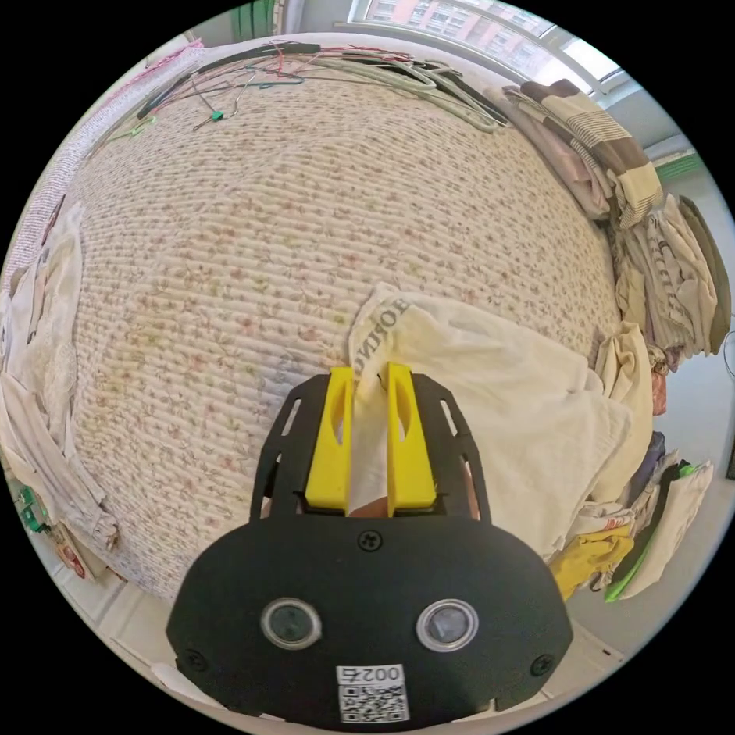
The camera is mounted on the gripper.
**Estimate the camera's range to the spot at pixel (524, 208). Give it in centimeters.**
approx. 20.9 cm

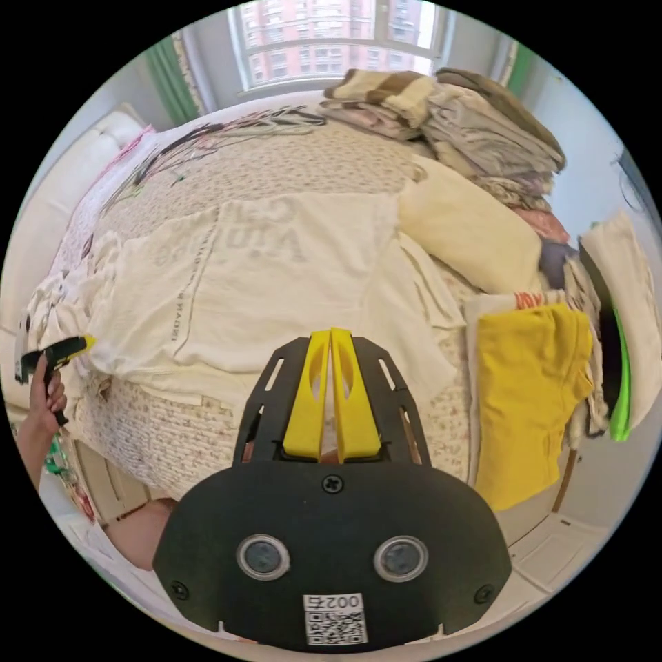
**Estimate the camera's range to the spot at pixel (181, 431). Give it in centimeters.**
approx. 22.1 cm

